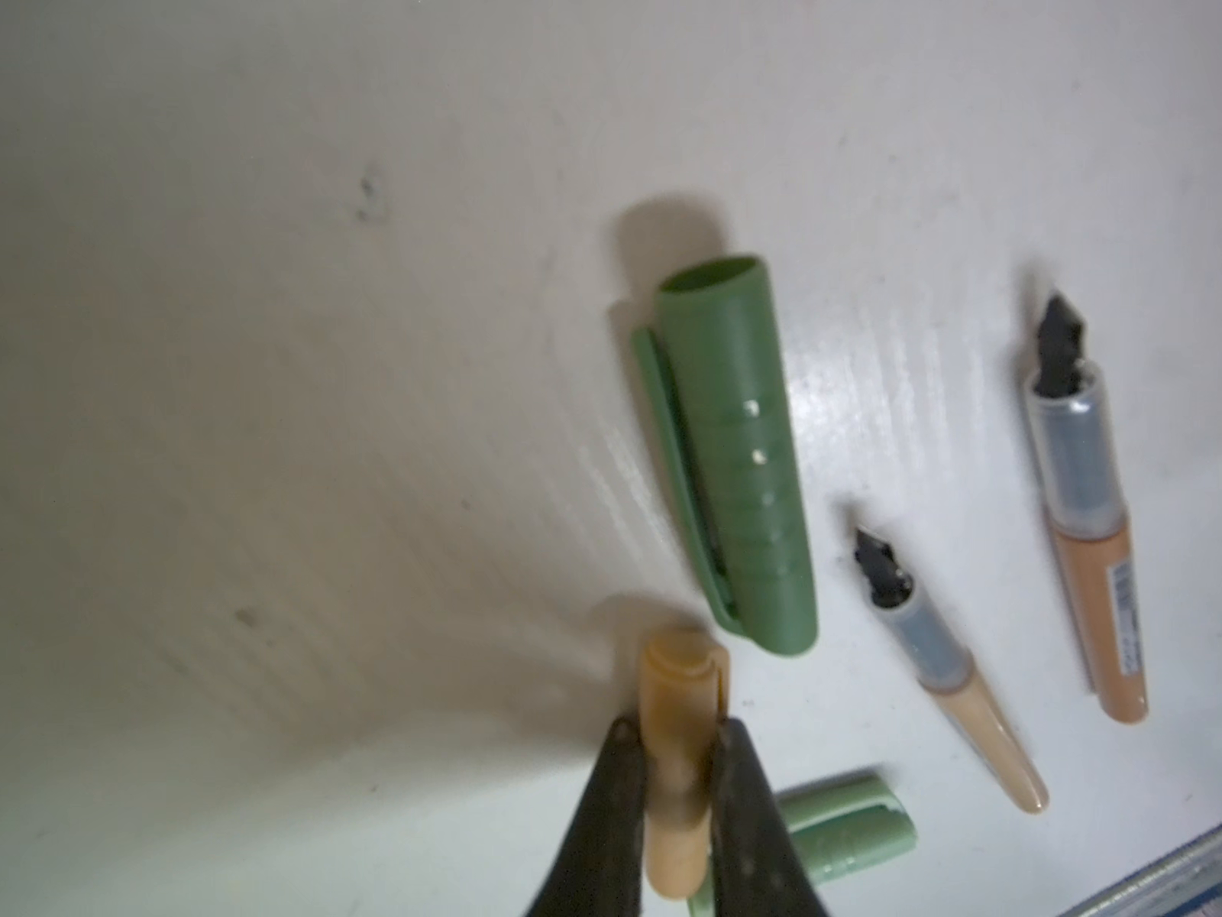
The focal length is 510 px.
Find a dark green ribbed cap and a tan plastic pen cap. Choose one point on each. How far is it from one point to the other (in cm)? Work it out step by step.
Dark green ribbed cap: at (727, 460), depth ≈ 6.3 cm
Tan plastic pen cap: at (681, 674), depth ≈ 7.9 cm
Difference in the image plane ≈ 3.1 cm
Depth difference = 7.9 − 6.3 = 1.6 cm
Total distance = √(difference in the image plane² + depth difference²) = √(3.1² + 1.6²) = 3.5 cm
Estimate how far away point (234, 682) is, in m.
0.071
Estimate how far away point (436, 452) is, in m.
0.064
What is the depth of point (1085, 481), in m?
0.086
